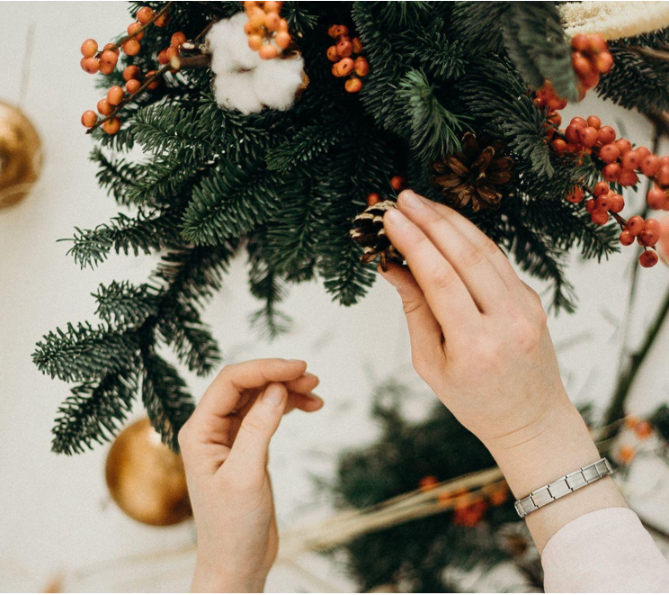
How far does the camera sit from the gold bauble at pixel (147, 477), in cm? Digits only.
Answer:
48.9
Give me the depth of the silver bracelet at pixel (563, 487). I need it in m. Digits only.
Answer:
0.367
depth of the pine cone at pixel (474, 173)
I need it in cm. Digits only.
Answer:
32.3
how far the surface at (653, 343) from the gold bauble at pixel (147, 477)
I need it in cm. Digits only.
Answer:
43.0
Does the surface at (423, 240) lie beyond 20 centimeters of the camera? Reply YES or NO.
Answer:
YES.
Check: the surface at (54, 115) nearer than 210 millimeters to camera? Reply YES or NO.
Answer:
NO.
